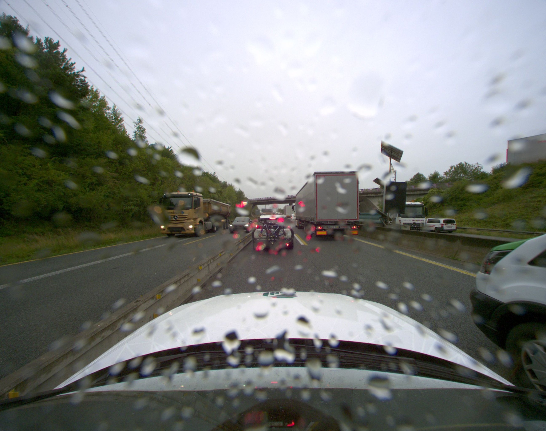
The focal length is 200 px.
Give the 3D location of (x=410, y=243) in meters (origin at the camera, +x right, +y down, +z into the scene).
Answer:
(6.10, 1.32, 9.33)

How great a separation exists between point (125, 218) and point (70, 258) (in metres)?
11.1

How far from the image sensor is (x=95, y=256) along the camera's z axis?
311 inches

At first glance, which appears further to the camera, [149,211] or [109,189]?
[149,211]

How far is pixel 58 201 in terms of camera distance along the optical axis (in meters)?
11.7

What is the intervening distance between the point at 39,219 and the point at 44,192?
1.72m

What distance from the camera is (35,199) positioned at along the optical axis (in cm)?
1011

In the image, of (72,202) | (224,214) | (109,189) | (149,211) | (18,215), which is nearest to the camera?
(18,215)

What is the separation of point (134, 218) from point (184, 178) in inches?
649

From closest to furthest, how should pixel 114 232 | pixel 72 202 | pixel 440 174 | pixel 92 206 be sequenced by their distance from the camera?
pixel 72 202 → pixel 92 206 → pixel 114 232 → pixel 440 174

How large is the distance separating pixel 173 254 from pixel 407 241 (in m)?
10.4

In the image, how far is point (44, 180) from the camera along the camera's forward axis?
37.4 ft

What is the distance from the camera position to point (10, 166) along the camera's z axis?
414 inches

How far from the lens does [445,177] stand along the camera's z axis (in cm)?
5895

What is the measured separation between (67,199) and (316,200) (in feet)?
49.5

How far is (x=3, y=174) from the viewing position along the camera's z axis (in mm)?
9546

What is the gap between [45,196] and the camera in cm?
1089

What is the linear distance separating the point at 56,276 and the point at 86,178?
14.6 metres

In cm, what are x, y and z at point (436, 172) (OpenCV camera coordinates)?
(4878, -1247, 6222)

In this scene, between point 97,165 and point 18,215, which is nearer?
point 18,215

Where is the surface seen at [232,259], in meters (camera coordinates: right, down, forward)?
(-1.55, 1.57, 7.13)

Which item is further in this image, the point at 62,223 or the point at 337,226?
the point at 62,223

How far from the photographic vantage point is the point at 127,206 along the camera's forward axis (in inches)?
715
